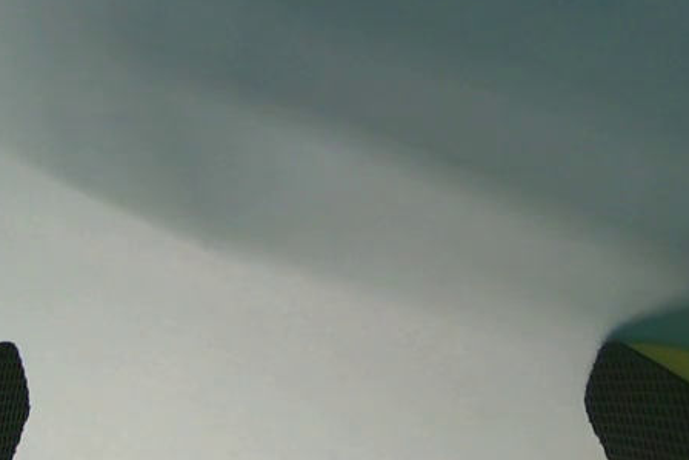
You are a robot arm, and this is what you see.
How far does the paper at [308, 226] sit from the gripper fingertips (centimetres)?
2.3 cm

